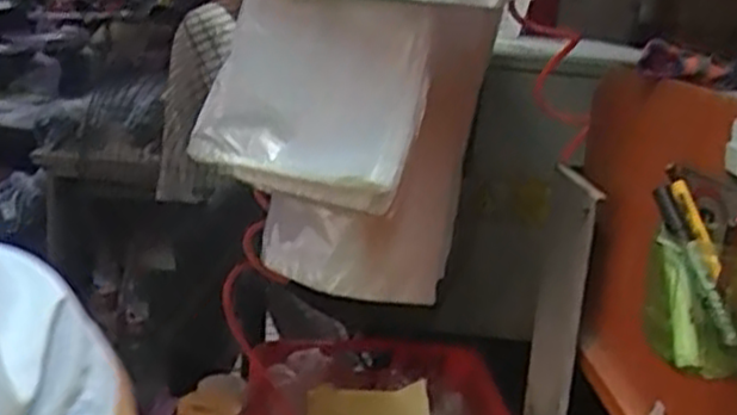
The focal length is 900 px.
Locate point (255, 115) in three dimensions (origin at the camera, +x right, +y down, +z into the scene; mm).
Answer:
(-106, -87, 849)

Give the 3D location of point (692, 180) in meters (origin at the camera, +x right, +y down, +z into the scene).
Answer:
(0.249, -0.021, 0.698)

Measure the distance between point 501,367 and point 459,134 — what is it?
776mm

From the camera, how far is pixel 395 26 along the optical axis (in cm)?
81.8

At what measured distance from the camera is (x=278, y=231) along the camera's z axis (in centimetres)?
93.4

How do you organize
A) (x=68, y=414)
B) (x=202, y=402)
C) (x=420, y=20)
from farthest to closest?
1. (x=202, y=402)
2. (x=420, y=20)
3. (x=68, y=414)

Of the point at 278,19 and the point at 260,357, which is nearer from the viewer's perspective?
the point at 278,19

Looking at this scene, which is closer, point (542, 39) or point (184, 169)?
point (542, 39)

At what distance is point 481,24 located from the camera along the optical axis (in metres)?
1.012

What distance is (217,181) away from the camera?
146.0 cm

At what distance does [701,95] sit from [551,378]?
514mm

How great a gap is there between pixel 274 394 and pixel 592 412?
492 millimetres

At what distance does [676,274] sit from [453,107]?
481 millimetres

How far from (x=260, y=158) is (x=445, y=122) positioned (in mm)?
288

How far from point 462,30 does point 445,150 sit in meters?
0.142

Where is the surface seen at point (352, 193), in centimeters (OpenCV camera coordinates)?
(-1.5, -1.2, 81.1)

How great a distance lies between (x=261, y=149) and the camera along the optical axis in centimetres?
85.1

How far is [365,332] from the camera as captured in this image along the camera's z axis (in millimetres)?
1718

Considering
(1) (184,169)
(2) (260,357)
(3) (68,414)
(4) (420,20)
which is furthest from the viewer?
(1) (184,169)

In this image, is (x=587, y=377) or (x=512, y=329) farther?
(x=512, y=329)

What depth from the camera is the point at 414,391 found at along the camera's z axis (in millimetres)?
1274

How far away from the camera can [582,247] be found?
1.023 metres

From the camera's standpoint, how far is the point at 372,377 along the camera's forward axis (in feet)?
4.425
